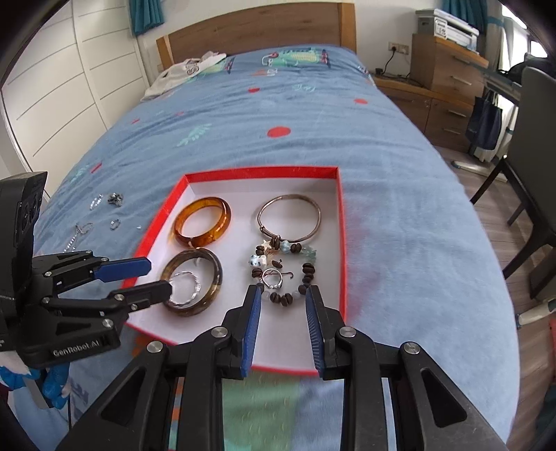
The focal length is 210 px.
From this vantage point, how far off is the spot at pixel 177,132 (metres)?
~0.448 metres
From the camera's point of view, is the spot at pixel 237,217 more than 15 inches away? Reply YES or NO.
NO
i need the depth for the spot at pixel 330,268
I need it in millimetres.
~188 millimetres
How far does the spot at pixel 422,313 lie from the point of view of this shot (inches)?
~5.9 inches
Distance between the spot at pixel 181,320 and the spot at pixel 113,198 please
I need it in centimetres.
~29.8 centimetres
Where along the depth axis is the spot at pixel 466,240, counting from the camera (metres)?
~0.190 metres
